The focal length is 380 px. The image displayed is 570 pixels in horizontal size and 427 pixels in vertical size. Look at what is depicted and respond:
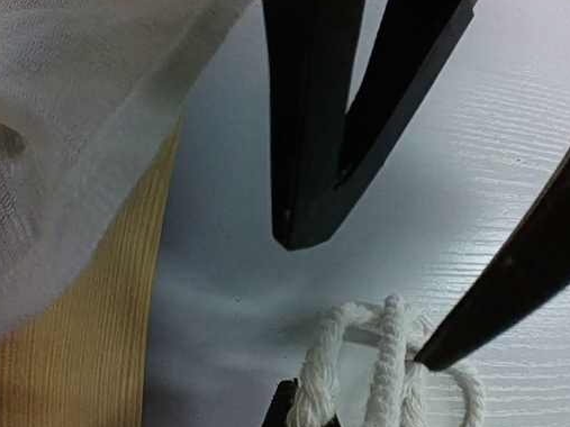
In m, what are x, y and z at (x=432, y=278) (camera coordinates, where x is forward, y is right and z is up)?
(0.131, 0.053, -0.024)

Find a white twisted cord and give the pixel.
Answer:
[387,387]

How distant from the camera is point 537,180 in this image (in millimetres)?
133

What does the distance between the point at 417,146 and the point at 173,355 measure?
0.414ft

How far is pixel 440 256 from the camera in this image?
132 millimetres

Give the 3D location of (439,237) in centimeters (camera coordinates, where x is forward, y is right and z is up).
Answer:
(13.4, 5.7, -0.9)

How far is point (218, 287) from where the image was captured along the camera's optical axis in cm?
14.2

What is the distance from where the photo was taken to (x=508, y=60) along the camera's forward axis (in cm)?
14.8

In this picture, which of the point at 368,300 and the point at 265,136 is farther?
the point at 265,136

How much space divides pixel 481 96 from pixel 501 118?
13mm

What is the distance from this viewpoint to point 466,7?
0.07 metres

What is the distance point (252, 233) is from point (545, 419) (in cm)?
13.8

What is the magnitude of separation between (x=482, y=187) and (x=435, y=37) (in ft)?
0.27

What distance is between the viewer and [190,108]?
0.544ft

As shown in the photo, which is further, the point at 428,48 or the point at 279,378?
the point at 279,378

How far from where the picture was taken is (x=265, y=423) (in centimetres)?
7.3

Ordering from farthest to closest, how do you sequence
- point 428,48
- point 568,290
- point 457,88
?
point 457,88 > point 568,290 > point 428,48

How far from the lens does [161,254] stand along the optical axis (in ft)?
0.49
